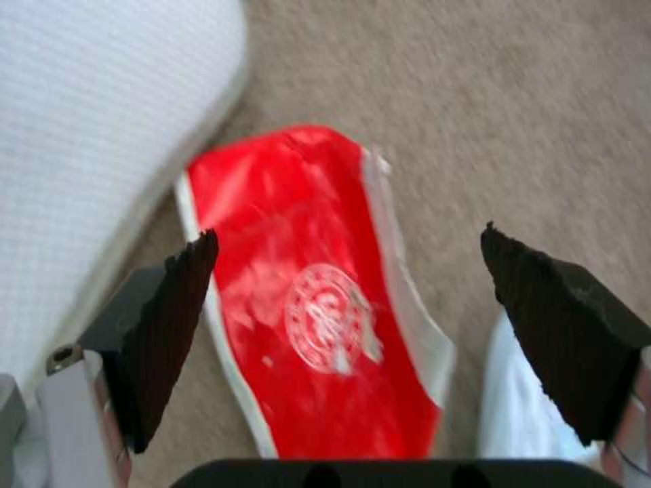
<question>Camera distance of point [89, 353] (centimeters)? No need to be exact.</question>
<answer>7</answer>
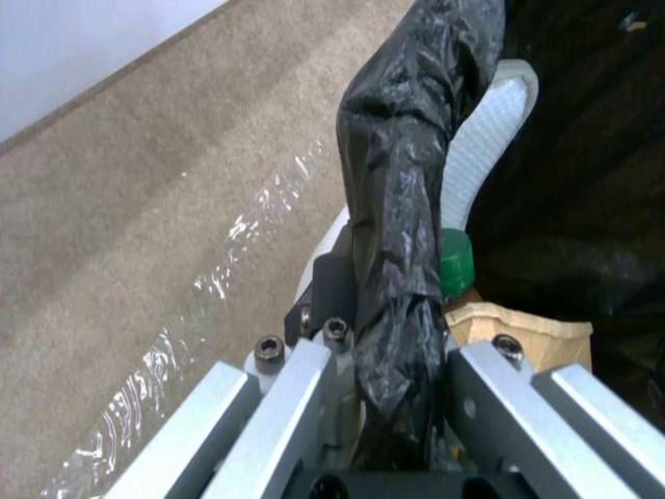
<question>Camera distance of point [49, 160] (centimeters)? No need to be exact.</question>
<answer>41</answer>
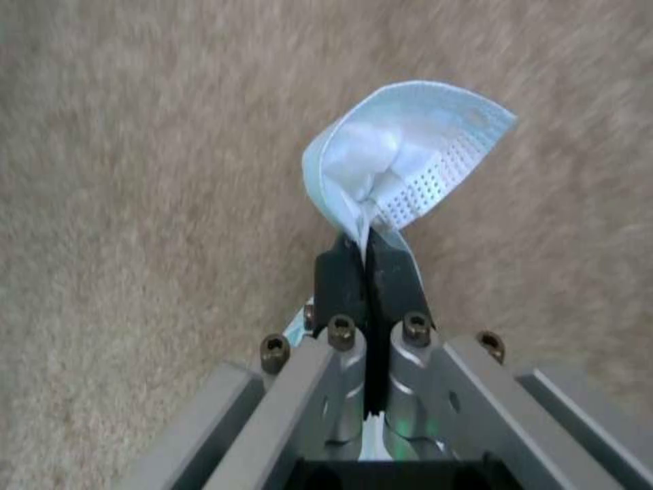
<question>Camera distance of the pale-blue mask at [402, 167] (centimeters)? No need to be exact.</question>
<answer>13</answer>
